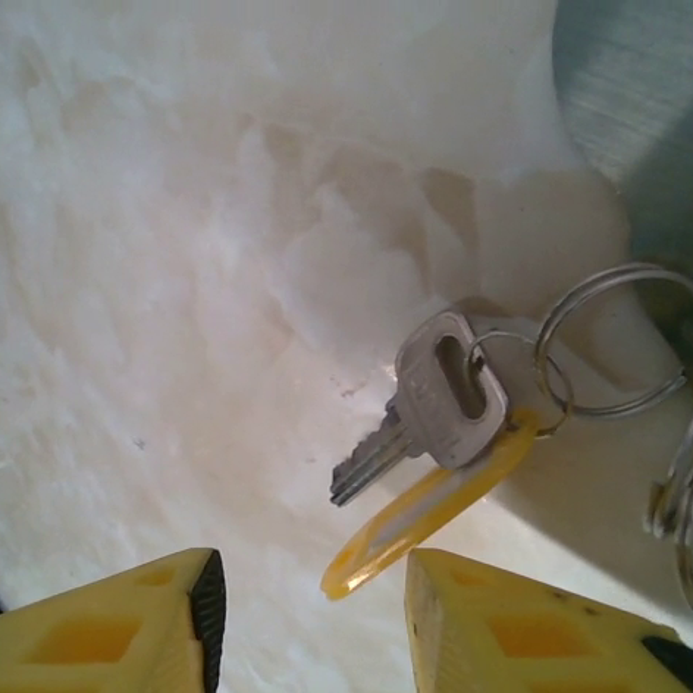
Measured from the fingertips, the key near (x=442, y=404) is 3.5 cm away.
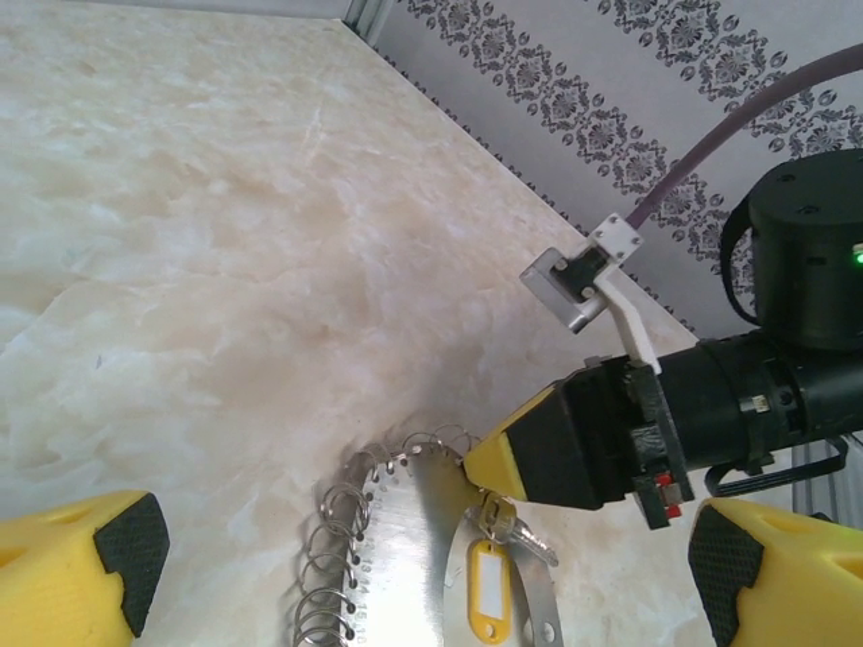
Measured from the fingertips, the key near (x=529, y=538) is 21.9 cm away.
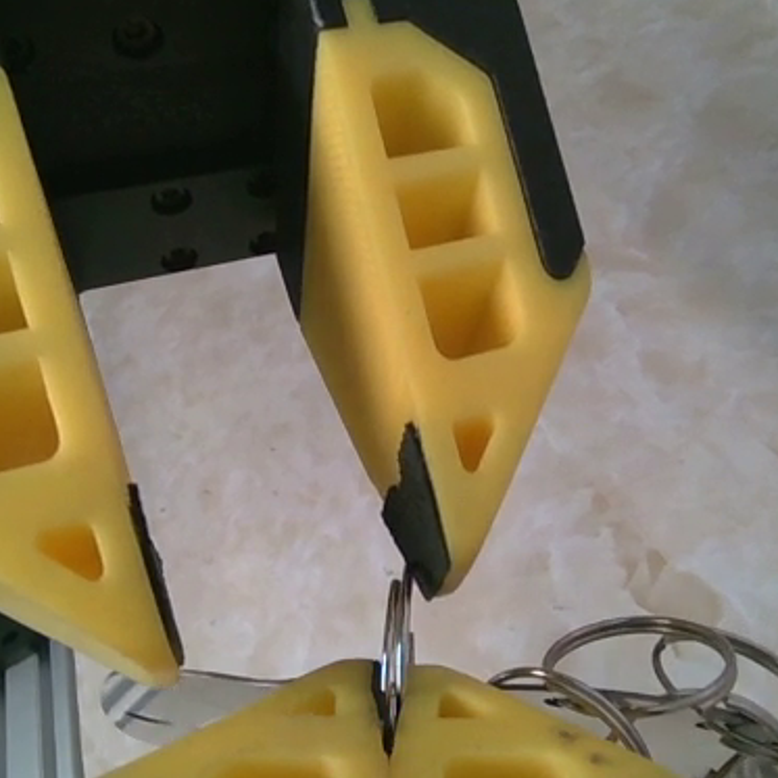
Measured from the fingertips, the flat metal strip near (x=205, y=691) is 31.7 cm away.
